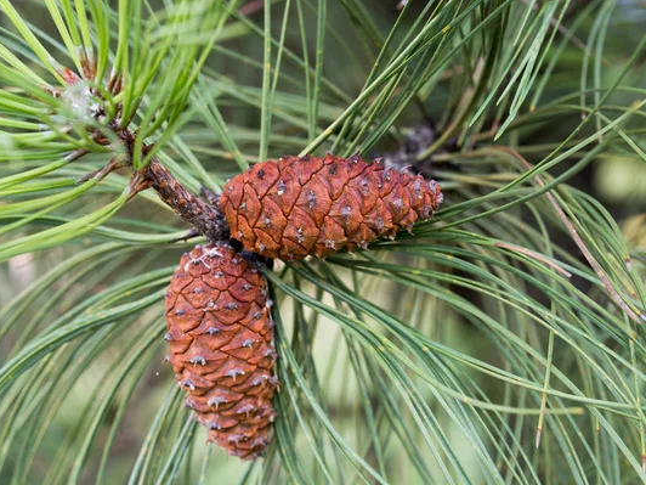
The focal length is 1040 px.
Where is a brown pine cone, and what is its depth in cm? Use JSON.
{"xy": [323, 206], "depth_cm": 41.5}
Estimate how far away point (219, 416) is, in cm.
44.6
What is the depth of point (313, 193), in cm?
41.5
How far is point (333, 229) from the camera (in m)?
0.42
